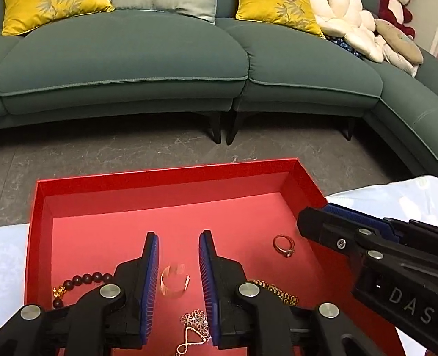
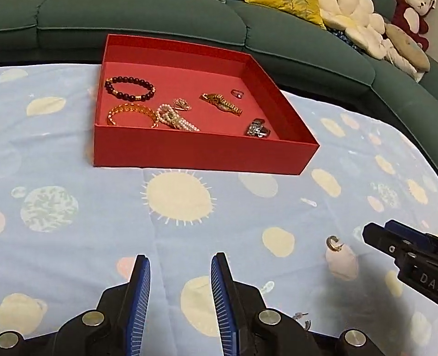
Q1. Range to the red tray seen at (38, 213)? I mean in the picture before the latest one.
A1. 15.8cm.

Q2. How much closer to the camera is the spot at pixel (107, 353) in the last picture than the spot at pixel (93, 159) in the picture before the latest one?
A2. 71.7cm.

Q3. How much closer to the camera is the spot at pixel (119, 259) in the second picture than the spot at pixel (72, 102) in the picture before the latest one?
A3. 36.9cm.

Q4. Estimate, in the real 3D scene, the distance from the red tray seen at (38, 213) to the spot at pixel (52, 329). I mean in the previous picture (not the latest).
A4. 13.2cm.

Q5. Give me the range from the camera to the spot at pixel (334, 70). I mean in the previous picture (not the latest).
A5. 82.1cm.

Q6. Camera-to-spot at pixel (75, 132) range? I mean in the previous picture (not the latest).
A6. 84.7cm.

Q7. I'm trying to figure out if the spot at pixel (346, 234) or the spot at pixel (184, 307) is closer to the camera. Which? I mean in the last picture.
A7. The spot at pixel (184, 307).

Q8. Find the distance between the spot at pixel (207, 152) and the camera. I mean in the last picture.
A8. 27.6cm.

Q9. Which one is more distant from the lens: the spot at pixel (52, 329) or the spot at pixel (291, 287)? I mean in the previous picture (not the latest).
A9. The spot at pixel (291, 287).

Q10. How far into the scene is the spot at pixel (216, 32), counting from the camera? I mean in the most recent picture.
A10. 87.1cm.

